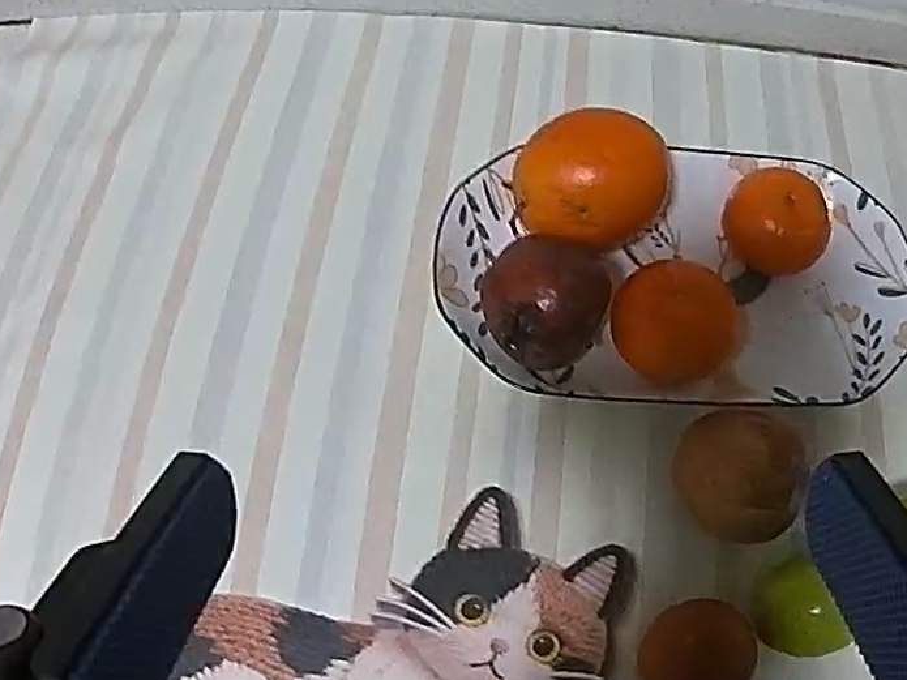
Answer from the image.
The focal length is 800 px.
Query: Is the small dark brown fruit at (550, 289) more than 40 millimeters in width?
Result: yes
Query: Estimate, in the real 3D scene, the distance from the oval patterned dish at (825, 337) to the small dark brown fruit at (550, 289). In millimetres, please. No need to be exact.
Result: 170
